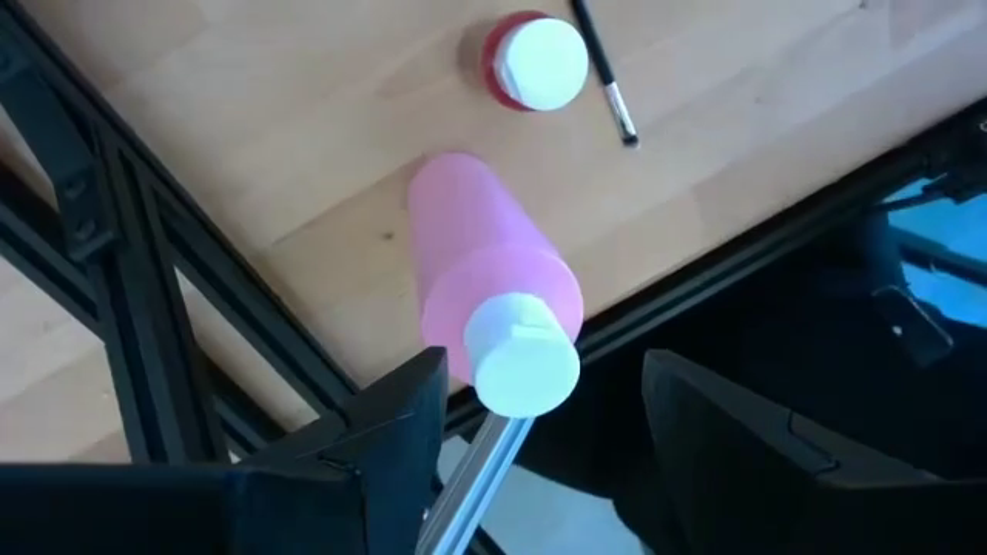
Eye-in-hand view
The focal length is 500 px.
Quick one: is the smooth pink bottle at column 481, row 278 leftward of the tool tip? (yes/no)
Yes
Along the gripper's pointing direction, would the smooth pink bottle at column 481, row 278 lie beyond a 0.7 inches advance? (yes/no)
Yes
